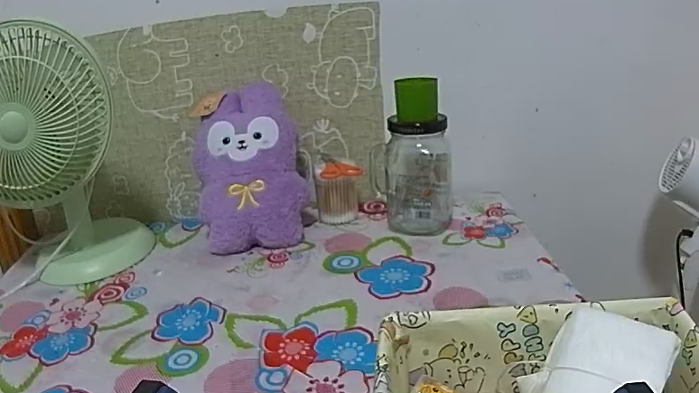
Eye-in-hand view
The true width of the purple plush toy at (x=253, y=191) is 0.13 meters.
